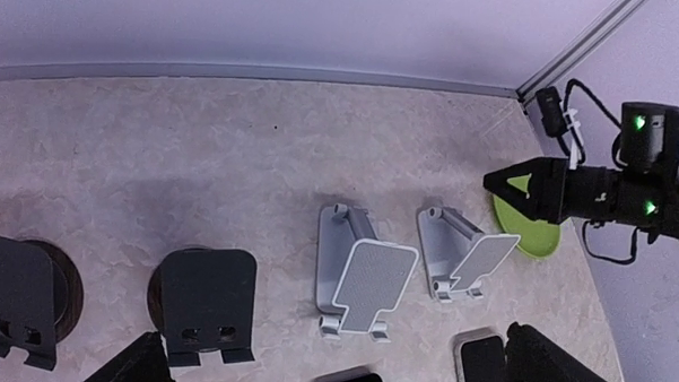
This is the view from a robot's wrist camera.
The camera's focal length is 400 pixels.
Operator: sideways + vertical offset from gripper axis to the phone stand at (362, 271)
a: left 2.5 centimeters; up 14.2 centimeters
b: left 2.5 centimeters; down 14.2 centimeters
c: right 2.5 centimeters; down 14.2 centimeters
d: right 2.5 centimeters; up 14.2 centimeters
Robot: c
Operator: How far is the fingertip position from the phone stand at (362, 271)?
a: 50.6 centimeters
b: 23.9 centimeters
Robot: b
